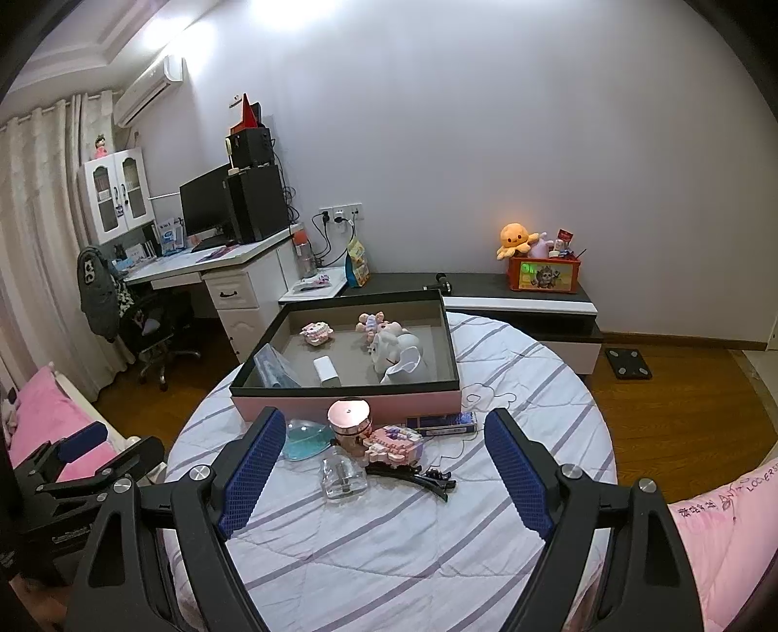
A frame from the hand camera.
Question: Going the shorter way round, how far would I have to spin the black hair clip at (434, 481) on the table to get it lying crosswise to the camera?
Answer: 27°.

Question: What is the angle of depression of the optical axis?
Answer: 29°.

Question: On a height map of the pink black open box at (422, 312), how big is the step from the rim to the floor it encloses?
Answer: 5.0 centimeters.

